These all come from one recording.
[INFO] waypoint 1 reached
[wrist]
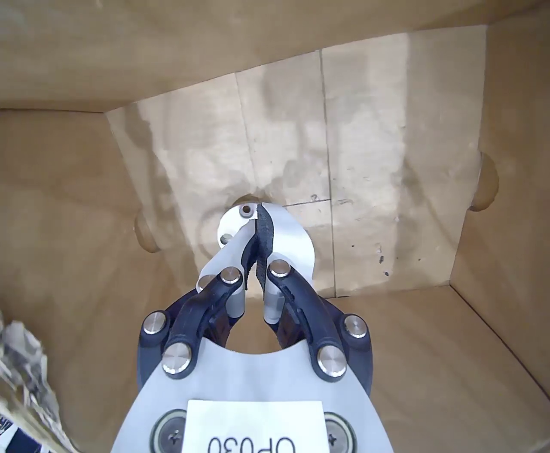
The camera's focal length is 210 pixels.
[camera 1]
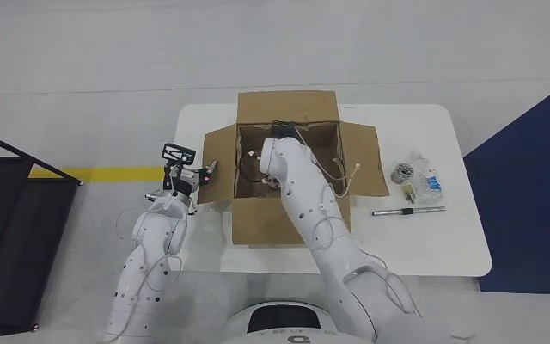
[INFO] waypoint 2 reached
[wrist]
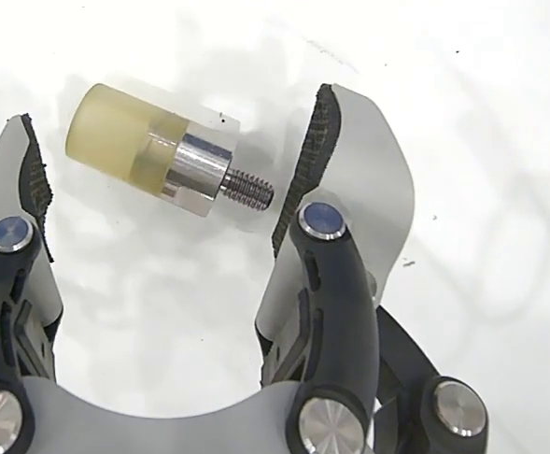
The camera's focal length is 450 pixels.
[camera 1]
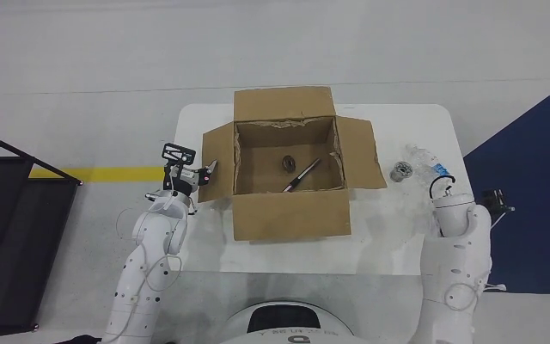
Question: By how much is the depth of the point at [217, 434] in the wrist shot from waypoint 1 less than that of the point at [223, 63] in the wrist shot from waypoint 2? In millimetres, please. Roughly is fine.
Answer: 79 millimetres

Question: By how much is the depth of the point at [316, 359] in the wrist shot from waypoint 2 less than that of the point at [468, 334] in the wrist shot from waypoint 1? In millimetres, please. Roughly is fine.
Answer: 74 millimetres

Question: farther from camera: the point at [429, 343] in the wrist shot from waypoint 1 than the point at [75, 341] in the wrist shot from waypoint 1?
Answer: yes

